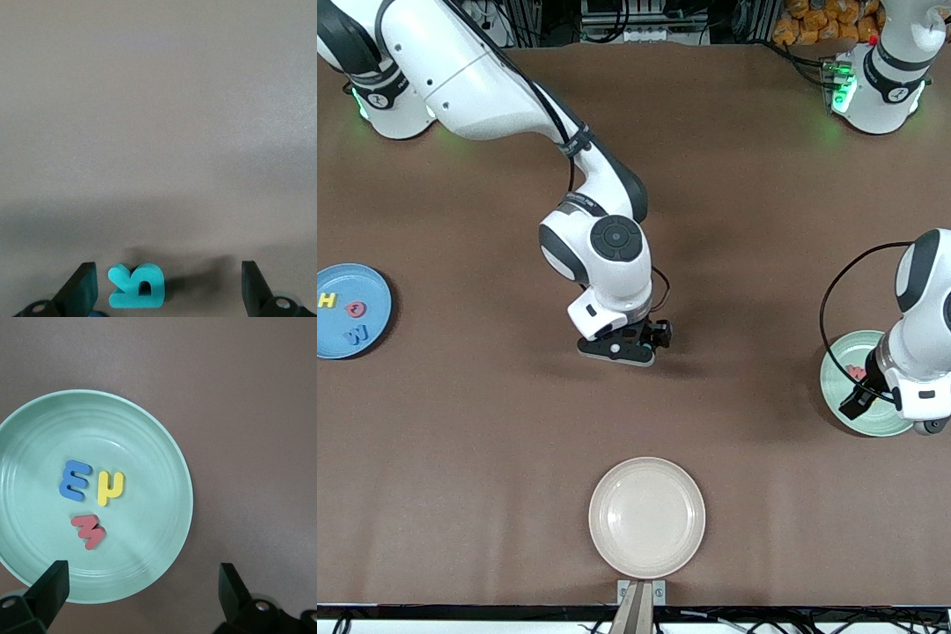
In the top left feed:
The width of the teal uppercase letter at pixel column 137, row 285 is 0.030 m.
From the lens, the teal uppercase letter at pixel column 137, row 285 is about 0.166 m away.
